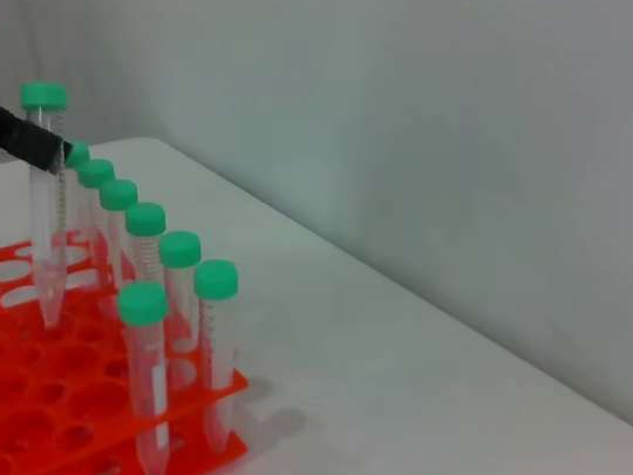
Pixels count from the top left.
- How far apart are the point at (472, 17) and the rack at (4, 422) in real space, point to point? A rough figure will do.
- 14 inches
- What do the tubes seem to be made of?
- They seem to be made of clear plastic.
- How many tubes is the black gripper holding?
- Just one.
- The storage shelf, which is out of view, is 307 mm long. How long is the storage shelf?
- 307 mm.
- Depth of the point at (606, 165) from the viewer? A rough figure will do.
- 16 inches
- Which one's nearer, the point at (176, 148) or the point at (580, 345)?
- the point at (580, 345)
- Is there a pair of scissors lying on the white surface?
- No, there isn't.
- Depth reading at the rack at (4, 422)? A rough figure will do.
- 14 inches
